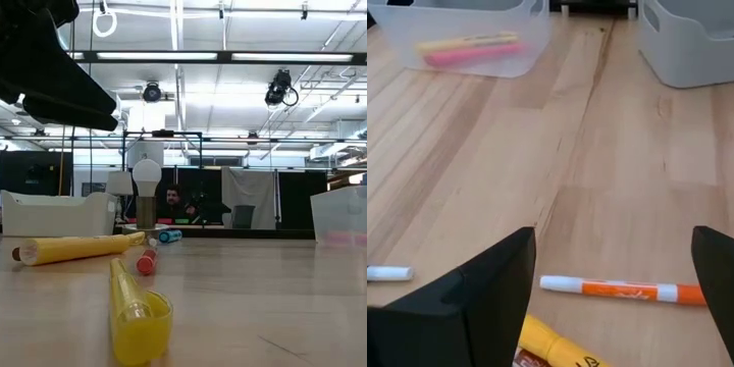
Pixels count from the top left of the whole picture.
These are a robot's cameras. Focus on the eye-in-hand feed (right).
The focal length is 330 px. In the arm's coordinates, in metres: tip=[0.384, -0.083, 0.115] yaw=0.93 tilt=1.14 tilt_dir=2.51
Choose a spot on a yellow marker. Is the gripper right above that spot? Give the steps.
Yellow marker: pixel (553, 346)
Going straight down, the gripper lands at: (605, 362)
Error right in the image ~ -0.029 m
Error up in the image ~ 0.003 m
Image right, in the arm's axes = (cos(yaw), sin(yaw)) = (cos(0.93), sin(0.93)) = (0.598, 0.802)
Image up, in the arm's axes = (-sin(yaw), cos(yaw)) = (-0.802, 0.598)
Move = error right * image right + error up * image up = -0.029 * (0.598, 0.802) + 0.003 * (-0.802, 0.598) = (-0.020, -0.021) m
New position = tip + move = (0.384, -0.083) + (-0.020, -0.021) = (0.364, -0.104) m
Length of the move = sqrt((-0.020)**2 + (-0.021)**2) = 0.029 m
Lined up (within 0.02 m)? 0.029 >= 0.02, so no
